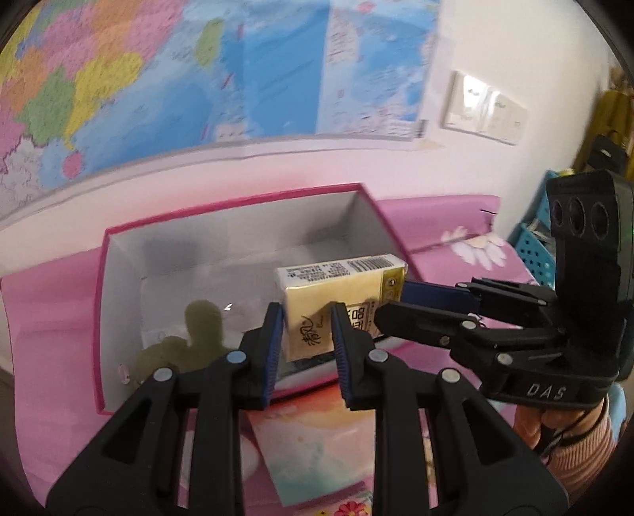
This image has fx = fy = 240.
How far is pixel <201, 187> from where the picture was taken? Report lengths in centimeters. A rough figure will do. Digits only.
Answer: 24
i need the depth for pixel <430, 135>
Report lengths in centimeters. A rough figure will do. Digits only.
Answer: 28
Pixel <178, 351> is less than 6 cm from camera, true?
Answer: No
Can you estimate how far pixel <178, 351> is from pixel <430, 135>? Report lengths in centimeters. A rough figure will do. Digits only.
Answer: 37
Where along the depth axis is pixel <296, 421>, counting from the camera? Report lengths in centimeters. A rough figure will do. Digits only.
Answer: 15
